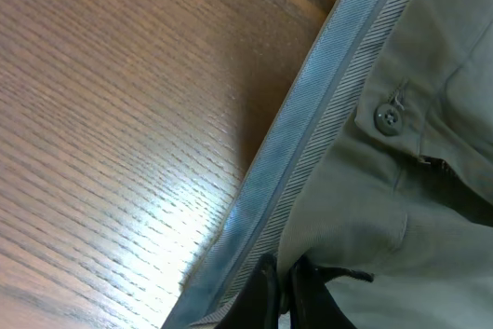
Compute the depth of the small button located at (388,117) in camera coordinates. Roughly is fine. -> 14 cm.
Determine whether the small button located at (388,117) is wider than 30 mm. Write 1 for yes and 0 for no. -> 0
